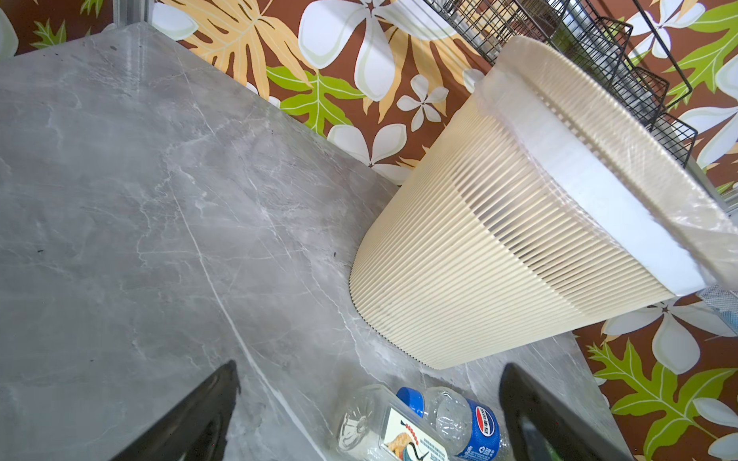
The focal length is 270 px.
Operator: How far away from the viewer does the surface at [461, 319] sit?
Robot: About 28.2 centimetres.
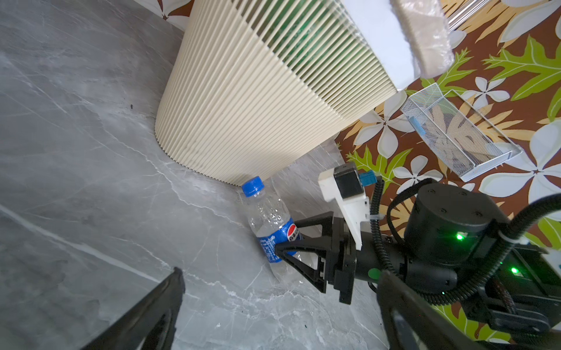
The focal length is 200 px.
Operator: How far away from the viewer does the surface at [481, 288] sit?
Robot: About 19.6 centimetres.
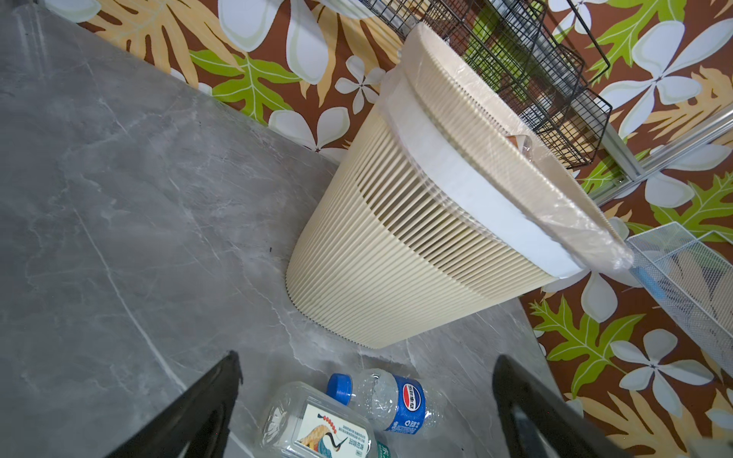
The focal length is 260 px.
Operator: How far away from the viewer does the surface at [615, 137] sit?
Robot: About 57.6 centimetres.
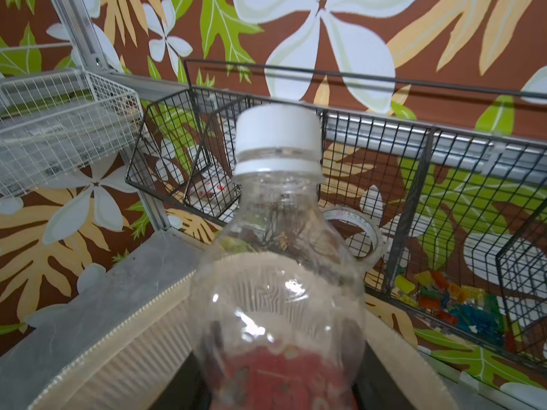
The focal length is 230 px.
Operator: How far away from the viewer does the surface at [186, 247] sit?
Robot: About 65.6 centimetres.
